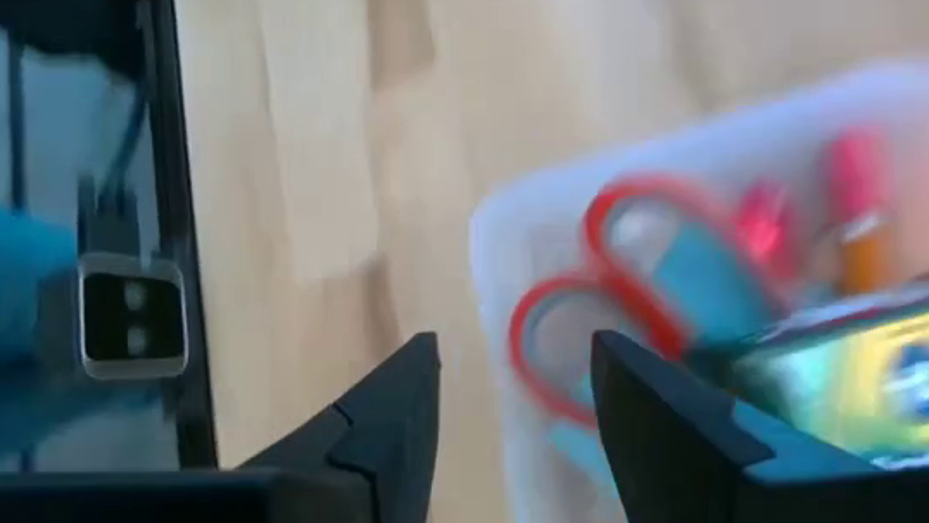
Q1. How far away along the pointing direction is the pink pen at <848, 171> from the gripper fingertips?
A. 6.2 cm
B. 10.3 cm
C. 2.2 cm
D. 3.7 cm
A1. A. 6.2 cm

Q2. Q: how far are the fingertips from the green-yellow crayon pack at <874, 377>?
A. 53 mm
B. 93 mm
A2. B. 93 mm

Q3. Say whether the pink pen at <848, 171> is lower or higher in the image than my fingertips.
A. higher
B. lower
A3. A. higher

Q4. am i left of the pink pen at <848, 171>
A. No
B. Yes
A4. B. Yes

